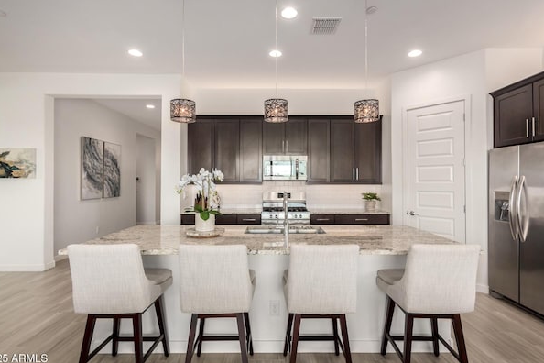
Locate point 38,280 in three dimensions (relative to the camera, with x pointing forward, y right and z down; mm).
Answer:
(4129, -3165, 1351)

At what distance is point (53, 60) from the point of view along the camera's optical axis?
3957mm

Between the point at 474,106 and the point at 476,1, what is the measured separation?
1436 millimetres

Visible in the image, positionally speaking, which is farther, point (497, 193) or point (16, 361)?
point (497, 193)

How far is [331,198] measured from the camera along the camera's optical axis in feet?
17.0

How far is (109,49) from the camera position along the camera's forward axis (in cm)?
360

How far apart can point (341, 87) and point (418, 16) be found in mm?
2256

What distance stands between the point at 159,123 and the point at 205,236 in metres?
6.27

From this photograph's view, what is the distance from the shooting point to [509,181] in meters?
3.19

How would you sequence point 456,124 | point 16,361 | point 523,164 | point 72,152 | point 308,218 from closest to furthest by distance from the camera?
point 16,361 → point 523,164 → point 456,124 → point 308,218 → point 72,152

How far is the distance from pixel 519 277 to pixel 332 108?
3.44 meters

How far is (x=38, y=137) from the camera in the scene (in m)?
4.54

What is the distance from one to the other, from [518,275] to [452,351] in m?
1.76

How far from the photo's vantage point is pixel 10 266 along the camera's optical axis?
4540 mm

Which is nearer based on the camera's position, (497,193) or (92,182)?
(497,193)

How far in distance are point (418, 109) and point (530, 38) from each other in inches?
52.7

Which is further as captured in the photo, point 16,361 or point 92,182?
point 92,182

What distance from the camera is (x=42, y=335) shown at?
2696 millimetres

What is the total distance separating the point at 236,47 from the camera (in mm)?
3555

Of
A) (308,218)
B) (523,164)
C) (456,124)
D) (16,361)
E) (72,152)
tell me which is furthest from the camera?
(72,152)

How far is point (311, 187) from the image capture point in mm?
5184

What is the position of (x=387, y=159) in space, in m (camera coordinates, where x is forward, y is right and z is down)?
(4.72, 1.83, -0.35)

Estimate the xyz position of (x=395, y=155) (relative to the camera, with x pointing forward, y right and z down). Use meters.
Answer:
(4.38, 1.81, -0.38)
